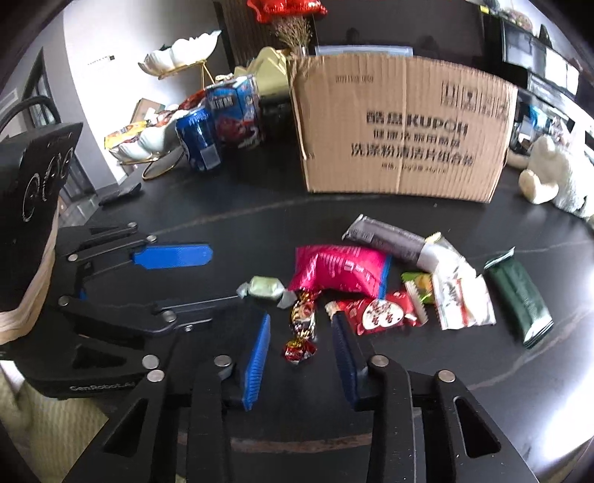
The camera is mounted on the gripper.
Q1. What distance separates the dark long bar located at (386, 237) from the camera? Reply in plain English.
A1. The camera sees the dark long bar located at (386, 237) at a depth of 7.1 in.

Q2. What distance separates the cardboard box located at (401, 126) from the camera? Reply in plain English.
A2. The camera sees the cardboard box located at (401, 126) at a depth of 6.7 in.

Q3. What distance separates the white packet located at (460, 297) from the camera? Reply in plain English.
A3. The camera sees the white packet located at (460, 297) at a depth of 5.4 in.

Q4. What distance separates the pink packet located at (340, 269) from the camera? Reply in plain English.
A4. The camera sees the pink packet located at (340, 269) at a depth of 6.1 in.

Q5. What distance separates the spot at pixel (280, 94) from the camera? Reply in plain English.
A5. The camera sees the spot at pixel (280, 94) at a depth of 13.8 in.

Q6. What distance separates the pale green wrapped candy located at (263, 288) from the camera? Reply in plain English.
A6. The camera sees the pale green wrapped candy located at (263, 288) at a depth of 6.9 in.

